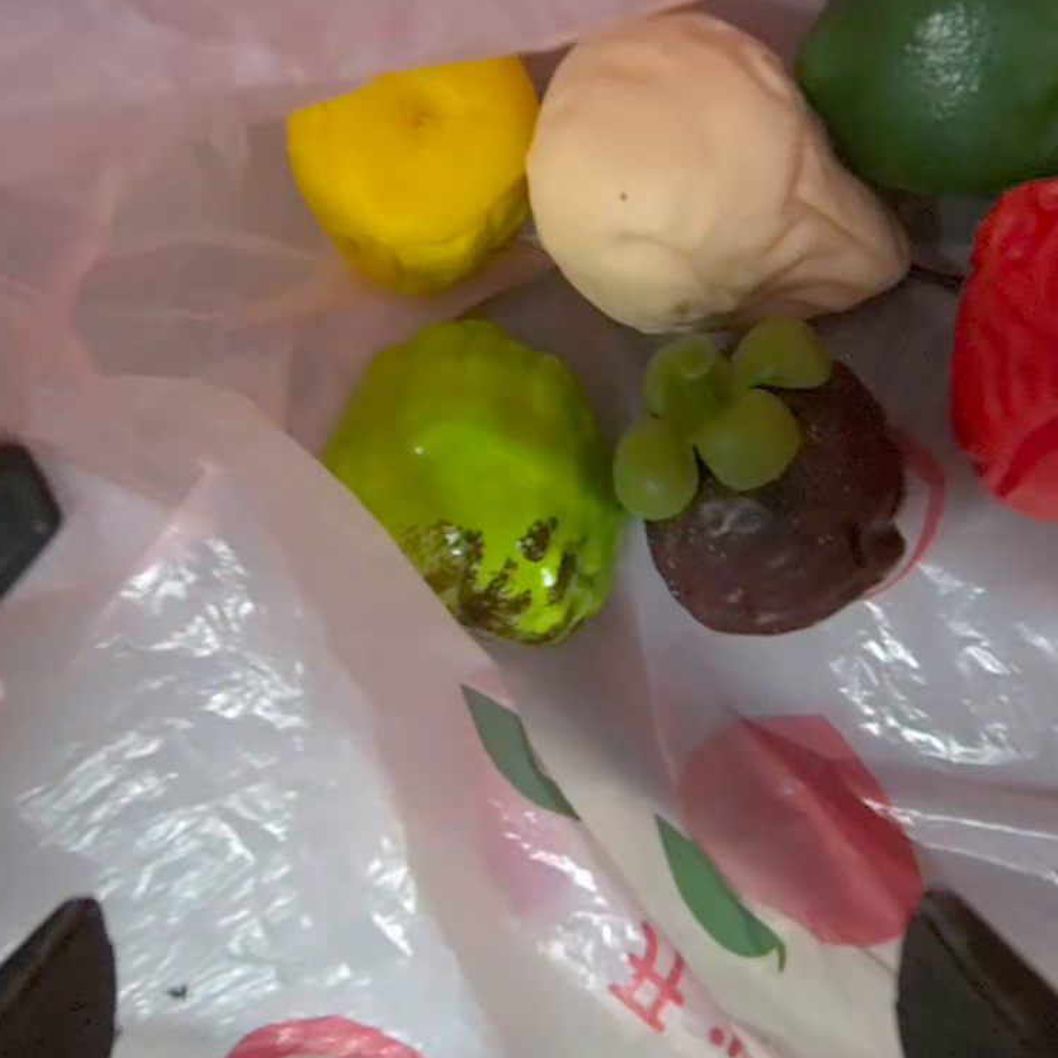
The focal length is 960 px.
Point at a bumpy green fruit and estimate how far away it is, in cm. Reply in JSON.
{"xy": [467, 451], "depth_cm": 20.8}
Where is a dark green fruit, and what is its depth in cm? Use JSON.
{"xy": [1028, 23], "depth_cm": 17.9}
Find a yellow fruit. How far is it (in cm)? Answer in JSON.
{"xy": [410, 160], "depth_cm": 22.6}
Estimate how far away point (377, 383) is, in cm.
21.9
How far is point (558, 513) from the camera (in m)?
0.214
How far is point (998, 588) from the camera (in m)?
0.223
